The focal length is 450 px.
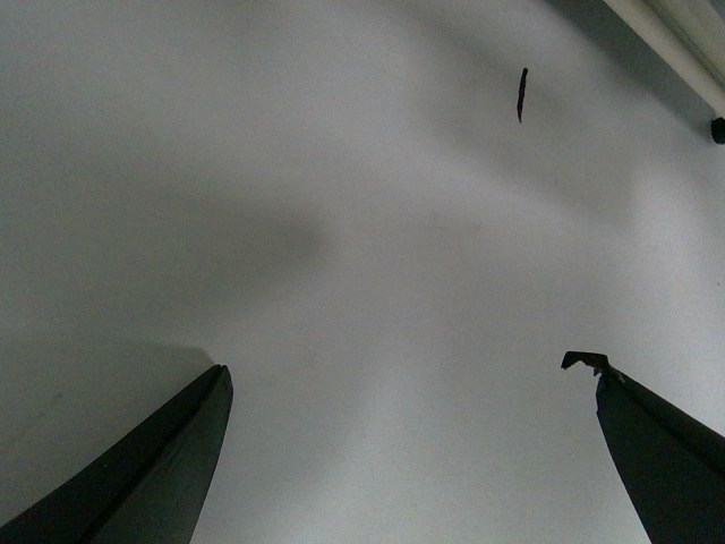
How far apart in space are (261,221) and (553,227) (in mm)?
125

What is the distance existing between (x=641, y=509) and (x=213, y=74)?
12.9 cm

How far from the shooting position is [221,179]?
105 millimetres

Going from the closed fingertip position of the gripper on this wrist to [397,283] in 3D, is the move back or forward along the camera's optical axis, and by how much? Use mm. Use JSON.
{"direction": "forward", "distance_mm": 31}

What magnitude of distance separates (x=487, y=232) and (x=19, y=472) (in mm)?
141

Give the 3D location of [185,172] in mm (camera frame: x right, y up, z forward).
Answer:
(-40, 24, 101)

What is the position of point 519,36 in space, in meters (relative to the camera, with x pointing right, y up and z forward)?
(0.062, 0.095, 0.176)

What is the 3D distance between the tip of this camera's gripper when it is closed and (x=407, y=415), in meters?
0.035

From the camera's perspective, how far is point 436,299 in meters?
0.141

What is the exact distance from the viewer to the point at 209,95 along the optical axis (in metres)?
0.105

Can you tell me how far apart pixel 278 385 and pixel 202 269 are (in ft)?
0.108

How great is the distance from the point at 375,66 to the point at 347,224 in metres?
0.050

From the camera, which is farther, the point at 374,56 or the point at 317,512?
the point at 374,56

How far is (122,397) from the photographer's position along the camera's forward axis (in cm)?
9.1

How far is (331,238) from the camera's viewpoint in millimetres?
120

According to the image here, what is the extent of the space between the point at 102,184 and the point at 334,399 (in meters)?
0.073

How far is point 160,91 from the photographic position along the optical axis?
0.099 meters

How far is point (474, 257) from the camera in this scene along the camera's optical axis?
6.02 inches

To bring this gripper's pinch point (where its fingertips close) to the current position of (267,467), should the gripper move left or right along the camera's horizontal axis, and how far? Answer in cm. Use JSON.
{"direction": "left", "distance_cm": 3.1}

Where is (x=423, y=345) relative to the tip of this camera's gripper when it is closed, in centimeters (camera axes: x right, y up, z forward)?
(0.9, 0.1, 3.5)

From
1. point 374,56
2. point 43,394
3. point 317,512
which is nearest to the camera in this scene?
point 43,394

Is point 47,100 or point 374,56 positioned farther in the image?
point 374,56

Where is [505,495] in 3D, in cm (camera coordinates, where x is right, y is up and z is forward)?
(4.9, -7.4, 15.2)

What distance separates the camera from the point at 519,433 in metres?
0.159

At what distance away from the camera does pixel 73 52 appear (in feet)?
0.299

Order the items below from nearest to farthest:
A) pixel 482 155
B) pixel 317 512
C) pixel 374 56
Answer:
pixel 317 512
pixel 374 56
pixel 482 155
